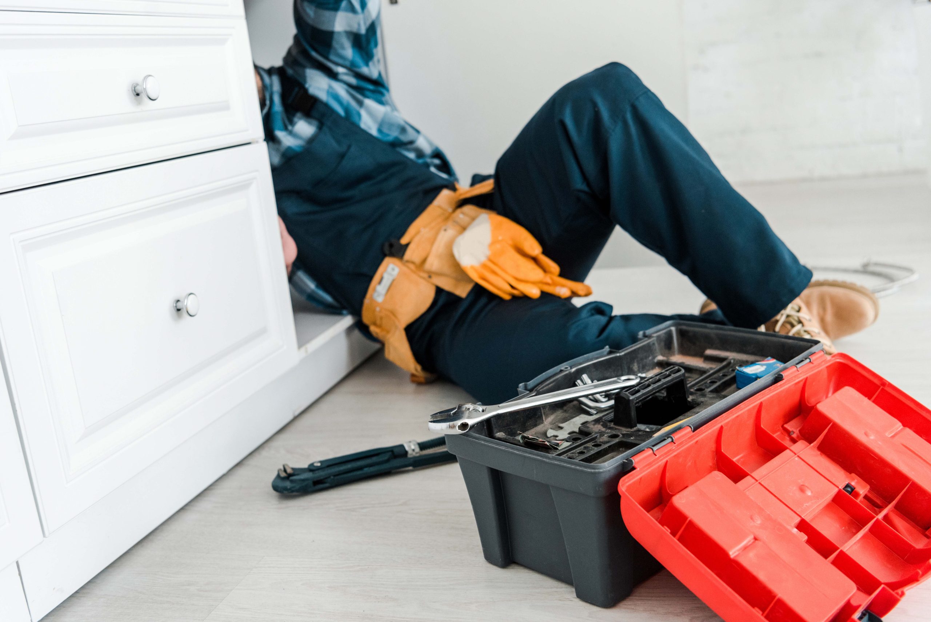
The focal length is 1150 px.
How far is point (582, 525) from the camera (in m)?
1.223
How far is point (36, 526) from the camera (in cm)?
130.3
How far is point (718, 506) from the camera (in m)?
1.177
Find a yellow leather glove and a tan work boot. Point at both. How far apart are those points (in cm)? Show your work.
Yellow leather glove: at (510, 261), depth: about 174.5 cm
Tan work boot: at (823, 312), depth: about 185.5 cm
Gap across the image: about 51.3 cm
Depth gap = 185.5 - 174.5 = 11.0 cm
Total distance = sqrt(gap across the image^2 + depth gap^2) = sqrt(51.3^2 + 11.0^2) = 52.5 cm
